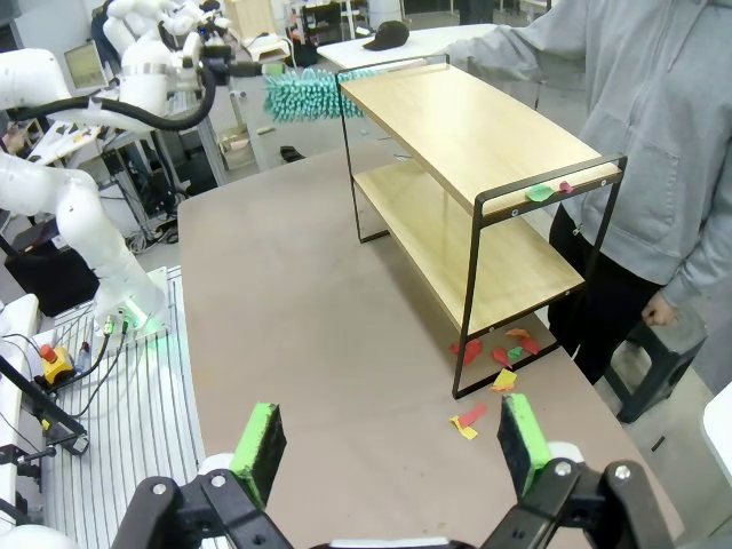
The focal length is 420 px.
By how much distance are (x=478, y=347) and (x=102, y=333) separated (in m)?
0.957

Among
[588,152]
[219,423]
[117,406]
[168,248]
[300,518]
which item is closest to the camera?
[588,152]

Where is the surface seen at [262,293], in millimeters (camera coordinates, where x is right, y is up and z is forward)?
(-182, -15, 815)

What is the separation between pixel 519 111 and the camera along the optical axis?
46.4cm

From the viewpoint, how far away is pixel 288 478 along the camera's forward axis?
0.548m

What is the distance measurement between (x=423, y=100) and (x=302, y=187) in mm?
569

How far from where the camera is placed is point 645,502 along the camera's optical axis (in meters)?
0.068

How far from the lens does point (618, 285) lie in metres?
0.638

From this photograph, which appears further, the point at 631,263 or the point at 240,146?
the point at 240,146

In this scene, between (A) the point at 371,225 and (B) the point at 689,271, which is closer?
(B) the point at 689,271

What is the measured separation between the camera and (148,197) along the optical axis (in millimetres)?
2426

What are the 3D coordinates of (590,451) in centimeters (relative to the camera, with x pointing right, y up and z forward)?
(32.0, -22.4, 47.1)

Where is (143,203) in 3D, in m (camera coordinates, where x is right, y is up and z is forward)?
(-1.360, 0.535, 2.429)

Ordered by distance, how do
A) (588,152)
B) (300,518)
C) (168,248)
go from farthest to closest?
(168,248)
(300,518)
(588,152)

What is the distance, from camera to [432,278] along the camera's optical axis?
54.5 centimetres

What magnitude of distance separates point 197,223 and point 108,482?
68.1 centimetres

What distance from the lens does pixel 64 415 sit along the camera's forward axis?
2.065 ft

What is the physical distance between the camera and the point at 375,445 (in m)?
0.557

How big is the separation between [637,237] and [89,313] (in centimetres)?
135.8

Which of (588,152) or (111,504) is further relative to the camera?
(111,504)

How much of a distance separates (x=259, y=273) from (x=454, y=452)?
1.749 feet

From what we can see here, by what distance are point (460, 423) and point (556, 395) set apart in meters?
0.148

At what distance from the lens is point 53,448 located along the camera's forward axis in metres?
0.678
